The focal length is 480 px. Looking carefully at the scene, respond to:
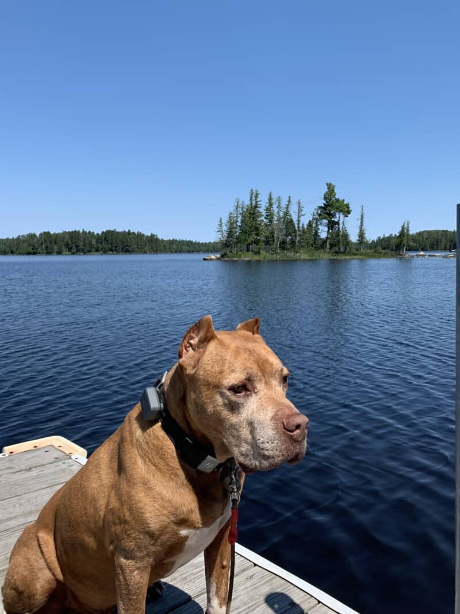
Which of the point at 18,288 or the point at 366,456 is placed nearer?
the point at 366,456

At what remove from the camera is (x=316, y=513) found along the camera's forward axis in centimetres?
820

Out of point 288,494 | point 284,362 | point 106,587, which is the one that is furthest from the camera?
point 284,362

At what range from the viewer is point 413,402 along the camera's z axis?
1341 cm

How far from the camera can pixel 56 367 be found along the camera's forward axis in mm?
17312

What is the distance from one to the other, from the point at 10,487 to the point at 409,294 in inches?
1614

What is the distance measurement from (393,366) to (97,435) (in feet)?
35.7

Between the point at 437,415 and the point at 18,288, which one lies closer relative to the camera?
the point at 437,415

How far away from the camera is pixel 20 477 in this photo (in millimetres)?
5727

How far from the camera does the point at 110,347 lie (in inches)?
805

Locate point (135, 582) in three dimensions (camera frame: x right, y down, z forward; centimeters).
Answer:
(-49, 144, 250)

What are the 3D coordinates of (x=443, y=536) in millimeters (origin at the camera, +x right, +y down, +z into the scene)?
(3348, 3606, 7473)

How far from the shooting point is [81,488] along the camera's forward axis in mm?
2844

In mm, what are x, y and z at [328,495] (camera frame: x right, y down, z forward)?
(1816, 3463, 8758)

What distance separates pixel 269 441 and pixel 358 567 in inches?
222

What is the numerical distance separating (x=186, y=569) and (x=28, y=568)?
4.85ft

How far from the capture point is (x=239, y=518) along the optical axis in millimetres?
8031

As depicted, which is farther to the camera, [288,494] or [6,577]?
[288,494]

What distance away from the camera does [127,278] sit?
62.8 metres

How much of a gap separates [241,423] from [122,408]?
1145 cm

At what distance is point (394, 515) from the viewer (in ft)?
26.4

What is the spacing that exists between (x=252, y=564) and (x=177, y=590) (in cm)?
71

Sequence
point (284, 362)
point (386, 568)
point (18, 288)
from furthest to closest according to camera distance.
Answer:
1. point (18, 288)
2. point (284, 362)
3. point (386, 568)
